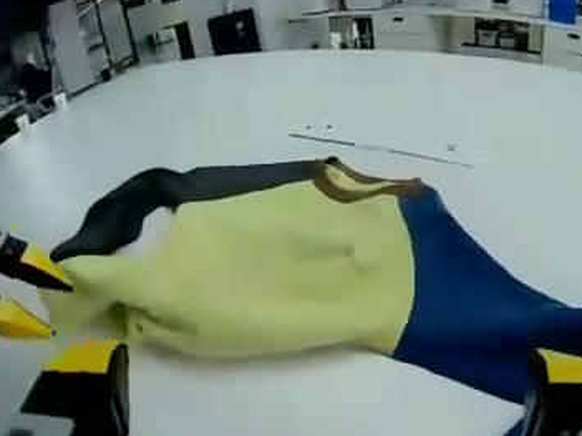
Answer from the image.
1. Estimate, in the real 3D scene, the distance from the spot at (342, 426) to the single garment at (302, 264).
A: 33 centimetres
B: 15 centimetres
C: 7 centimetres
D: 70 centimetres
B
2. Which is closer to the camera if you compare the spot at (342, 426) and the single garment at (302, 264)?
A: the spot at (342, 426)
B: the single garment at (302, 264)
A
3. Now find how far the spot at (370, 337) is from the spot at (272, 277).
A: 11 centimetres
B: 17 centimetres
A
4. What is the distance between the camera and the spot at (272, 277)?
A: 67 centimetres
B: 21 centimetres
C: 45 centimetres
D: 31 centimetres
D
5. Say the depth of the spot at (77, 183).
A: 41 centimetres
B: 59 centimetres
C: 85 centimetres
B
